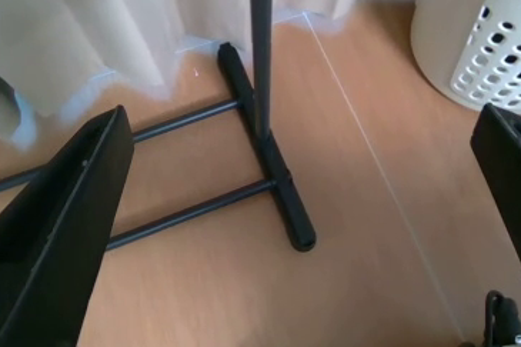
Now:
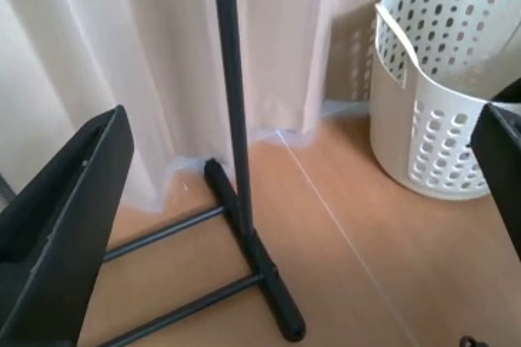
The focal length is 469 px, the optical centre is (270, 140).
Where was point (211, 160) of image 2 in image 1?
[226, 45]
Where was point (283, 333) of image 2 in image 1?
[292, 242]
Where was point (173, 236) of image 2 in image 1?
[181, 127]
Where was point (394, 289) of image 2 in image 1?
[414, 207]
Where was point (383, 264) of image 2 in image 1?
[405, 179]
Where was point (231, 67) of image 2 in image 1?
out of view
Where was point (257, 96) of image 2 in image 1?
out of view
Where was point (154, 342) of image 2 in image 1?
[159, 239]
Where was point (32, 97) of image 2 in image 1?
out of view
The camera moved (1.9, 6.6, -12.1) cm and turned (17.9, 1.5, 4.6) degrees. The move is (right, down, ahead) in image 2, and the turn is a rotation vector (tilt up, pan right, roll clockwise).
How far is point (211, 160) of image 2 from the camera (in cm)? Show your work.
Match in image 1: (226, 45)
Lens distortion: small
Corrected for the turn = (226, 45) rotated by (-17.9, -1.5, -4.6) degrees = (213, 197)
Disparity in y = 197 - 160 = 37 px
Pixels from centre = 197 - 140 = 57 px
Depth = (focal length × move down - pixels from centre × move ahead) / disparity = (469 × 6.6 - 57 × (-12.1)) / 37 = (3095.4 - (-689.7)) / 37 = 3785.1 / 37 = 102.3 cm
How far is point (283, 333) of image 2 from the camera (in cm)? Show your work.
Match in image 1: (292, 242)
Lens distortion: small
Corrected for the turn = (292, 242) rotated by (-17.9, -1.5, -4.6) degrees = (297, 410)
Disparity in y = 410 - 333 = 77 px
Pixels from centre = 410 - 140 = 270 px
Depth = (focal length × move down - pixels from centre × move ahead) / disparity = (469 × 6.6 - 270 × (-12.1)) / 77 = (3095.4 - (-3267)) / 77 = 6362.4 / 77 = 82.6 cm
